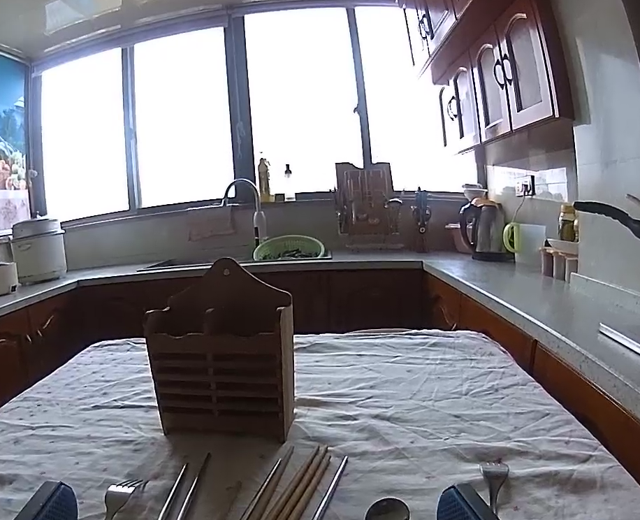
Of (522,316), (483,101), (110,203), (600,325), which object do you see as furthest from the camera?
(110,203)

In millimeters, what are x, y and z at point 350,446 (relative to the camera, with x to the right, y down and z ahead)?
(34, 183, 402)

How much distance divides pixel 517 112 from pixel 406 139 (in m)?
1.110

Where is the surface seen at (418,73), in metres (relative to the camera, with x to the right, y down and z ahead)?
(0.517, -0.965, 2.012)

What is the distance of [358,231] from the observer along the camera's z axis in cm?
198.8

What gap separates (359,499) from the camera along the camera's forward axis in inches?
12.35

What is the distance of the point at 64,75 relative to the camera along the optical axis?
2282 mm

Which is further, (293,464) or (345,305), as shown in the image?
(345,305)

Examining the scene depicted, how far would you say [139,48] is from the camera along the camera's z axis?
90.35 inches

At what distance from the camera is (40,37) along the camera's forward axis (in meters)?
2.007

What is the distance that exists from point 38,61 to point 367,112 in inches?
83.47

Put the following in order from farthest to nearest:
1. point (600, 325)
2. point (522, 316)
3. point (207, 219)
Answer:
1. point (207, 219)
2. point (522, 316)
3. point (600, 325)

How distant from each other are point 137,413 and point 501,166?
2105 millimetres

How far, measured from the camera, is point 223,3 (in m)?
2.189

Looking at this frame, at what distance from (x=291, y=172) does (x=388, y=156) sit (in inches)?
21.78

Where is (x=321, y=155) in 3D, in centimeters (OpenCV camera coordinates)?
(2.1, -57.8, 233.4)

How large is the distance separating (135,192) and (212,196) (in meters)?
0.467

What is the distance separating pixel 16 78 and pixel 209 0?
127.8 centimetres

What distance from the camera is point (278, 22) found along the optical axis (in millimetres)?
2280

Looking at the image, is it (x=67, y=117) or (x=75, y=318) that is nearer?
(x=75, y=318)

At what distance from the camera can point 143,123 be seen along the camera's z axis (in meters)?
2.340

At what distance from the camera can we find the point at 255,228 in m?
2.034

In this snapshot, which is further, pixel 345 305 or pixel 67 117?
pixel 67 117
